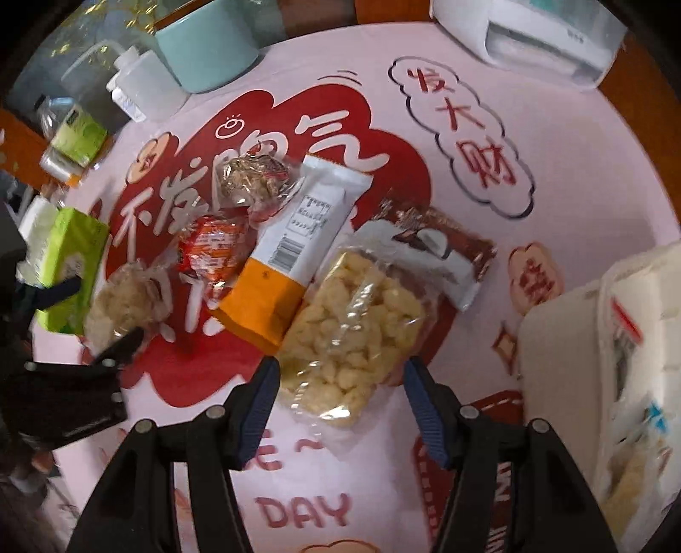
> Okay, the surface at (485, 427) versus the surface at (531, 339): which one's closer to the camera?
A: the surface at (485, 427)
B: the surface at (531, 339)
A: the surface at (485, 427)
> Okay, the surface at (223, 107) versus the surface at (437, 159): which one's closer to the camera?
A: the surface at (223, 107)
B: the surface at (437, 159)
B: the surface at (437, 159)
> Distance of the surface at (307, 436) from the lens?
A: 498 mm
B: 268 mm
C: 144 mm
C: 144 mm
